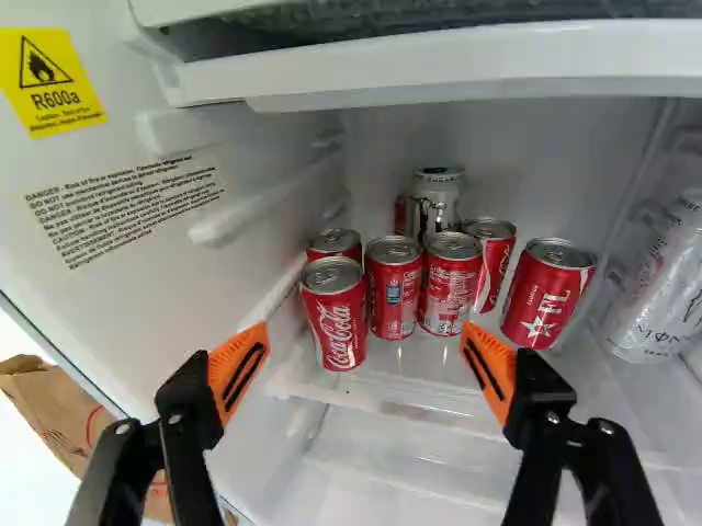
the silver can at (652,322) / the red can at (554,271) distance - 100 millimeters
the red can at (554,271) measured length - 110 millimeters
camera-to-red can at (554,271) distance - 220 millimeters
